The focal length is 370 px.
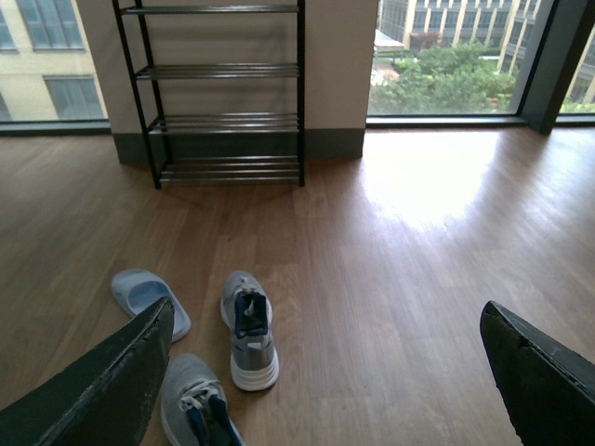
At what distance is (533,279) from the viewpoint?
34.81 inches

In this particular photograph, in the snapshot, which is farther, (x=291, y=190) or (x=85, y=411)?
(x=291, y=190)

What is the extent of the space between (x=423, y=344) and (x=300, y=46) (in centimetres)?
92.4

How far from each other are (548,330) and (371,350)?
1.224ft

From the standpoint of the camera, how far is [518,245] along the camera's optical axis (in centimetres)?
99.8

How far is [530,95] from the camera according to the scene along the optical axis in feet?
5.903

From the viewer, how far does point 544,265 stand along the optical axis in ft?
3.046

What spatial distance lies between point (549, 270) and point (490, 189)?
44.5cm

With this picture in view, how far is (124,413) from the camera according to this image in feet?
0.249

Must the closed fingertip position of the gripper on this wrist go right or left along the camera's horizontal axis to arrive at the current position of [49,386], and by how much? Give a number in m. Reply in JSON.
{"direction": "left", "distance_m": 0.052}

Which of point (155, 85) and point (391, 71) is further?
point (391, 71)

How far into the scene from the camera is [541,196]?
123.9 centimetres

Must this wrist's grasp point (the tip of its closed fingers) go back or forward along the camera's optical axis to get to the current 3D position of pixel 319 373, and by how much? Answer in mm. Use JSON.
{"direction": "forward", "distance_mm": 565}

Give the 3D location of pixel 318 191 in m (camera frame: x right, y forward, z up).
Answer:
(0.070, 1.267, 0.121)

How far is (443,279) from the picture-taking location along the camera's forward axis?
88.1 cm

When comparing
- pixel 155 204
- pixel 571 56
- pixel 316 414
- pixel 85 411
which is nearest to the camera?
pixel 85 411

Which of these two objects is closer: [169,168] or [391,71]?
[169,168]

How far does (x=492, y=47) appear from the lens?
1.787m

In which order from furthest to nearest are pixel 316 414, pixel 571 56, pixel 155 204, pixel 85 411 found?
1. pixel 571 56
2. pixel 155 204
3. pixel 316 414
4. pixel 85 411

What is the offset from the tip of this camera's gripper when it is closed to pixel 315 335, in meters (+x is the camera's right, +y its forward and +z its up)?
(0.028, 0.634, -0.193)

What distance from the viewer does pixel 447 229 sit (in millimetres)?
1069

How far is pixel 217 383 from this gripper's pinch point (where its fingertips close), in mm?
539

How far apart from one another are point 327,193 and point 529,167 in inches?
32.86

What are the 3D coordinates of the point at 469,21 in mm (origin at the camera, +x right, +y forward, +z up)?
(805, 1723, 967)

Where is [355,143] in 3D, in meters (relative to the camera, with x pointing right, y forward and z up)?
(0.231, 1.477, 0.335)

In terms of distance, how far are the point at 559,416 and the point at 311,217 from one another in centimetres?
104.3

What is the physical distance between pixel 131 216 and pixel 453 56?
1649 millimetres
